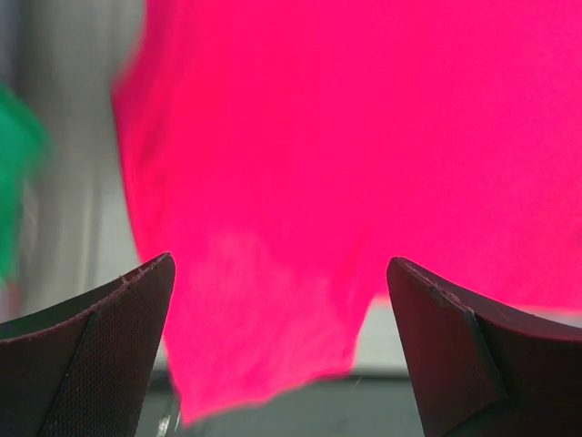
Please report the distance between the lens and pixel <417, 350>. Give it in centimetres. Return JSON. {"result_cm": 11.7}
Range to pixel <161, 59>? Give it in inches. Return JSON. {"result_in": 10.2}
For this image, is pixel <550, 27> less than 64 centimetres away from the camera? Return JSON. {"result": true}
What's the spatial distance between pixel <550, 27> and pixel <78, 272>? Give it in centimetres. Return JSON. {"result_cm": 45.9}
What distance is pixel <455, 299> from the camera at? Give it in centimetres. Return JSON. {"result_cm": 9.7}
